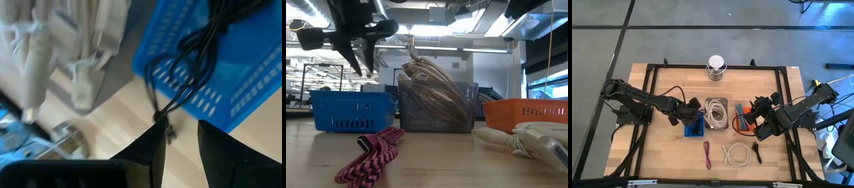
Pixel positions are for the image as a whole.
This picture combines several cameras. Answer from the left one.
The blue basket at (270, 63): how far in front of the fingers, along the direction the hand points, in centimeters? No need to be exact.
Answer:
5 centimeters more.
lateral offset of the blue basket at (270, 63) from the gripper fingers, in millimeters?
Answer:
I'd say 82 millimeters right.
